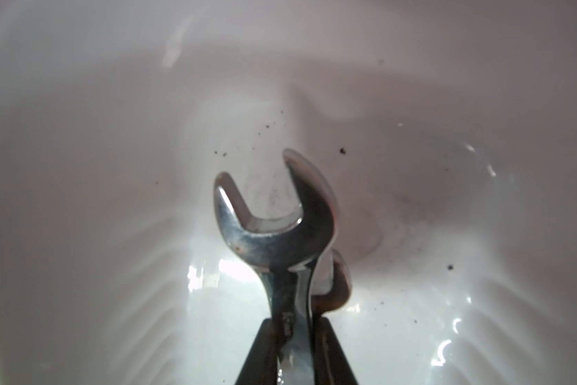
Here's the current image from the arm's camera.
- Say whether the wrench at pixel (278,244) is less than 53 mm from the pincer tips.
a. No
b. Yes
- b.
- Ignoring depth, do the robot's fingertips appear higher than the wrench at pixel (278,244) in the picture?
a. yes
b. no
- b.
